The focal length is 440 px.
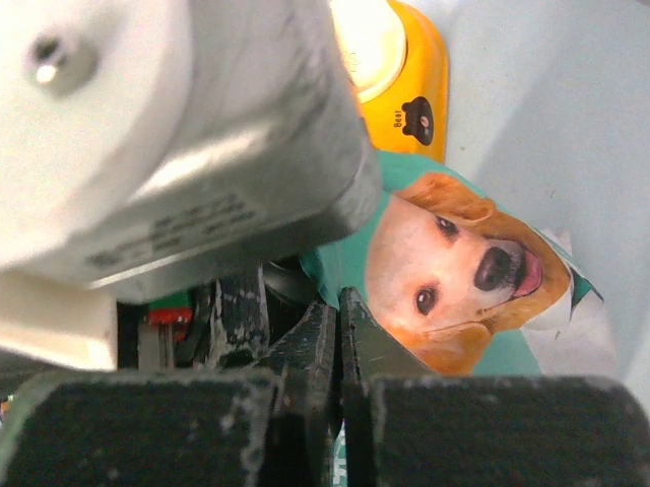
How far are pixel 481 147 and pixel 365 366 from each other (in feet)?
1.451

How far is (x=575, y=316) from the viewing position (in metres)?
0.226

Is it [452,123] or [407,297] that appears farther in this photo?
[452,123]

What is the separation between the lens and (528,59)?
48.0 cm

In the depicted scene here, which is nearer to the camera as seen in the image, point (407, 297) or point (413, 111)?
point (407, 297)

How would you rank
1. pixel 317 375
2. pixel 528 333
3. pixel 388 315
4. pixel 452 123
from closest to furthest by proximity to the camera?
pixel 317 375
pixel 388 315
pixel 528 333
pixel 452 123

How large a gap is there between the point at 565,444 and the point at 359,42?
530mm

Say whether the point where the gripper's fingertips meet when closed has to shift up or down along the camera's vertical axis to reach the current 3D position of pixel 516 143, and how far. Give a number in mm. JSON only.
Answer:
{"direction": "up", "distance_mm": 126}

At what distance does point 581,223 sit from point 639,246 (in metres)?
0.057

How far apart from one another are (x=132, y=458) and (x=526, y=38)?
572mm

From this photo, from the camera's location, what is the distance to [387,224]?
0.597 feet

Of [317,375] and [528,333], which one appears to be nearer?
[317,375]

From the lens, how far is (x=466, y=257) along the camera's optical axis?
19.3 cm

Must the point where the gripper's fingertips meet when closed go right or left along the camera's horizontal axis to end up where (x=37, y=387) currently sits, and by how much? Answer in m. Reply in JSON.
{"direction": "left", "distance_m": 0.028}

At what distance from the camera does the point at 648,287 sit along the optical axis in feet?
1.340

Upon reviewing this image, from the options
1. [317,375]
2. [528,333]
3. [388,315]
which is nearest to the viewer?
[317,375]

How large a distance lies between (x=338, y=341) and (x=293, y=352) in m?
0.013

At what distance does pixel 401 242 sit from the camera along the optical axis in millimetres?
184

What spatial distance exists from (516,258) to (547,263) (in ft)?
0.076

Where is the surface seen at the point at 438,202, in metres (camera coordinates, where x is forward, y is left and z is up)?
(0.200, -0.052, 0.019)

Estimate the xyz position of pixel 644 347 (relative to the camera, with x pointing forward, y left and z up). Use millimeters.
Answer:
(399, -303, -99)

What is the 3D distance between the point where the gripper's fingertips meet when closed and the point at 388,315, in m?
0.044

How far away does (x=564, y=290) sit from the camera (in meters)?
0.219

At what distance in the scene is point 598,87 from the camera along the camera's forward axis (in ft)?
1.498

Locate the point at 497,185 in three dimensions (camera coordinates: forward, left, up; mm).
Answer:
(460, -184, 62)

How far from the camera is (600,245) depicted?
1.396ft

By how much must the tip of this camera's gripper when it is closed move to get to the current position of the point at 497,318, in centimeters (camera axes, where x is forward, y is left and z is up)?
(5.5, -7.7, -1.7)
